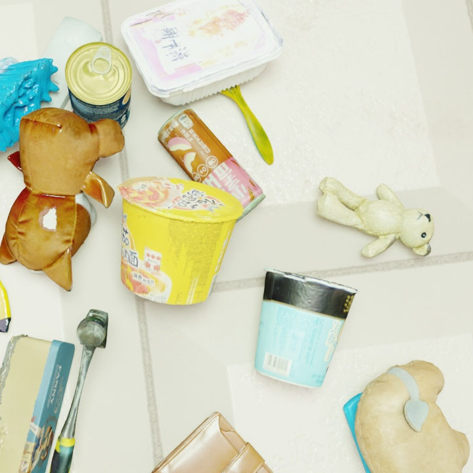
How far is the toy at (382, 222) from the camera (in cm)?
73.8
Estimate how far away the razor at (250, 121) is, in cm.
77.3
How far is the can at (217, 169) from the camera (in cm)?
74.1
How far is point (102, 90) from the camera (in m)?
0.684
